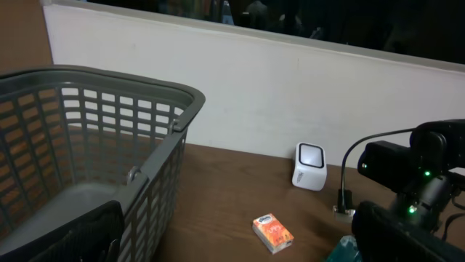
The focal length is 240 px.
### Imagine arms parked at each side of the frame. Which arm, right or left, would need to stretch more to reach the basket at (94, 123)? Return JSON.
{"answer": "right"}

### Turned upside down by a half turn, would the image show the basket at (94, 123) in its left half? Return JSON.
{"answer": "no"}

